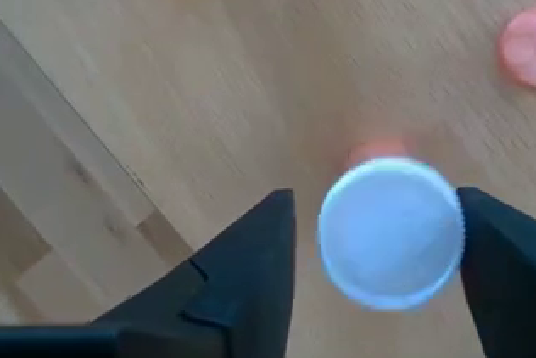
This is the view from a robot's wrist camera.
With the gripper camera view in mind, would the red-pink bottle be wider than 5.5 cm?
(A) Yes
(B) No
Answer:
(B) No
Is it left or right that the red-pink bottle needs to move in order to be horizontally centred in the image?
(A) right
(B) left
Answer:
(B) left
